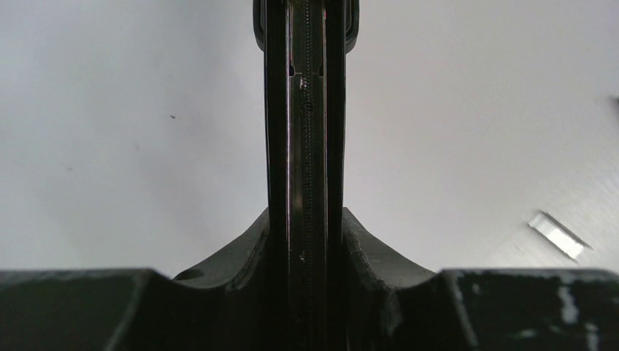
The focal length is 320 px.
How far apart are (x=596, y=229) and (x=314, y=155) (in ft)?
0.709

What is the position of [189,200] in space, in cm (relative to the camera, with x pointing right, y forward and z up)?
(-9.9, 25.5, -1.8)

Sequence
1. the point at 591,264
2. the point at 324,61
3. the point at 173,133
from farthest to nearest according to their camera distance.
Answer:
the point at 173,133 → the point at 591,264 → the point at 324,61

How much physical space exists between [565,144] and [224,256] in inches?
8.83

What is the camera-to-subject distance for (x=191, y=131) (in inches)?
9.93

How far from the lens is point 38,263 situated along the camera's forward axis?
11.24 inches

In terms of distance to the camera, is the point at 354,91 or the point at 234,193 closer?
the point at 354,91

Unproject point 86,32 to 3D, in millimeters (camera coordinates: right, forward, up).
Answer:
(-194, 268, 125)

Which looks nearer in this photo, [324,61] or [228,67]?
[324,61]

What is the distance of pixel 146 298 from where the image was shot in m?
0.034

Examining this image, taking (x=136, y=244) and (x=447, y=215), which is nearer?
(x=447, y=215)

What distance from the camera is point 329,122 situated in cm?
9.0

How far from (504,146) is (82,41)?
0.346 meters

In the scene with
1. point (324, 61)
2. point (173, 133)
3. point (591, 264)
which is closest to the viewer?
point (324, 61)

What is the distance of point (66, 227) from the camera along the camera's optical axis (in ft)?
0.913

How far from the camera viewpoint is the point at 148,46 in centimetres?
25.7

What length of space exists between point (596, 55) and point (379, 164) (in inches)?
5.91

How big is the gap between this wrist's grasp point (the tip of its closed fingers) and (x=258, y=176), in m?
0.103

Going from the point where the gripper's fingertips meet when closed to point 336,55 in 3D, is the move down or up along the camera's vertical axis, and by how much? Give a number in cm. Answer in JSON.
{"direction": "up", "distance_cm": 5.2}

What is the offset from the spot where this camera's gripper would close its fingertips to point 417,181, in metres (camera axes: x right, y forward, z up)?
(0.076, 0.071, 0.015)

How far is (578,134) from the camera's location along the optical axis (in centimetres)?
20.0

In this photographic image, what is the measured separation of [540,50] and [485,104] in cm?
4.7

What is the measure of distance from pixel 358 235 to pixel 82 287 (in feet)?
0.269

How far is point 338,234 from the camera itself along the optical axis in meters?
0.096

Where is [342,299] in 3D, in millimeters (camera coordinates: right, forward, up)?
(9, 97, -37)

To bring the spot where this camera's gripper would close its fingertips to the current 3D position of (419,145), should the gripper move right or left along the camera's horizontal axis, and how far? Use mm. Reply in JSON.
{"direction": "right", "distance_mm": 77}

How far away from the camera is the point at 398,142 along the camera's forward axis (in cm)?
22.2
